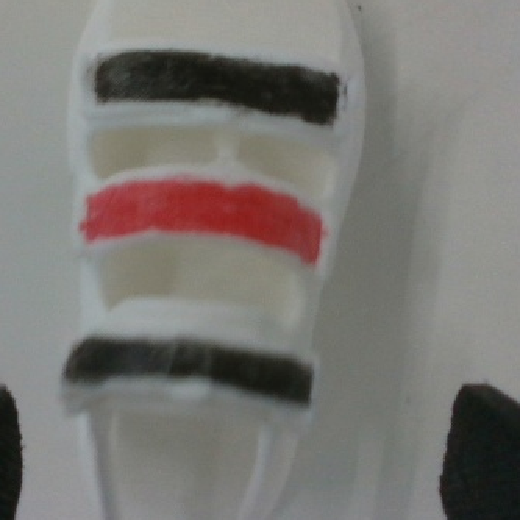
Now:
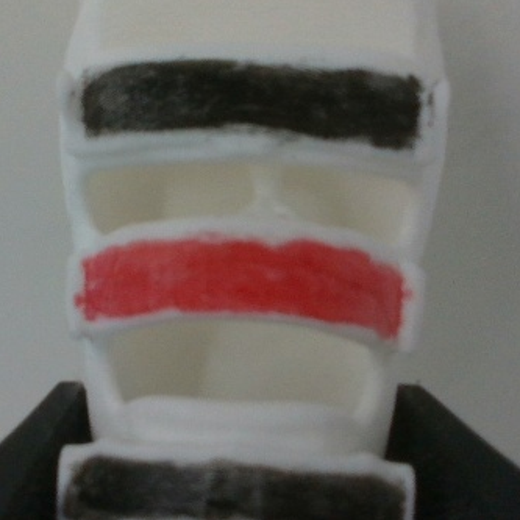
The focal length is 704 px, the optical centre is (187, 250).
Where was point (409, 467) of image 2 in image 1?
on the gripper
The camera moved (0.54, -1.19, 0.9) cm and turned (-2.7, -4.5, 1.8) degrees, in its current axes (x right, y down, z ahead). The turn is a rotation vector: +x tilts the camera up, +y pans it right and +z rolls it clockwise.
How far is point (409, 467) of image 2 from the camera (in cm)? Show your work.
In image 1: it moves with the camera, so can't triangulate
Depth by eye: about 10.0 cm
